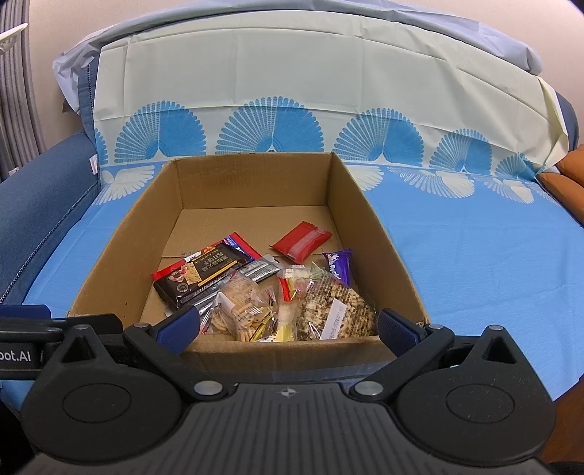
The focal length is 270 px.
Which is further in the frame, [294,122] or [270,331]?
[294,122]

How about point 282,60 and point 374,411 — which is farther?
point 282,60

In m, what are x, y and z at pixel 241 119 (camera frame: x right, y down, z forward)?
(-0.120, -0.314, 0.620)

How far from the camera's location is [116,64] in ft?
1.65

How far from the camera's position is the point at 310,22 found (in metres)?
0.52

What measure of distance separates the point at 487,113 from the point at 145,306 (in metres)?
1.00

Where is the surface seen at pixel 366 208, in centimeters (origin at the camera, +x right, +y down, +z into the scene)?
(8.5, -4.2, 29.6)

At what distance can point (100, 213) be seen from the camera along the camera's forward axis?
0.52 metres

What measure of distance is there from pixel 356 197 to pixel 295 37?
0.51m

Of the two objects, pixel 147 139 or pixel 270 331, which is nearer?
pixel 270 331

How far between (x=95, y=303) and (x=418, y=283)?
1.306 ft

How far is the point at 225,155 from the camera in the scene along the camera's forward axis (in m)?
0.42

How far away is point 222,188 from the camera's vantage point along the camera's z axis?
45.5 centimetres

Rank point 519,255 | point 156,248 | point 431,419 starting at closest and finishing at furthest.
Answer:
point 431,419, point 156,248, point 519,255

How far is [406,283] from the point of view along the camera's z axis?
7.88 inches

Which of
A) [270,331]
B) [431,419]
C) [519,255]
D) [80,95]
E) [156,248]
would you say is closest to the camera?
[431,419]

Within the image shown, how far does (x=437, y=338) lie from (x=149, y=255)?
34.7 centimetres

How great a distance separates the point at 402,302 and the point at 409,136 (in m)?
0.62

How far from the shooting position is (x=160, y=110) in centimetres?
58.4

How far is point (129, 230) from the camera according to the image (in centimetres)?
27.9

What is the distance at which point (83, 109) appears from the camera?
52.9 centimetres

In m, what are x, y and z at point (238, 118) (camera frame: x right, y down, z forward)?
(-0.128, -0.316, 0.618)

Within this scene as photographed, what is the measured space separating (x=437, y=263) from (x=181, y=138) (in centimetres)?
64.2
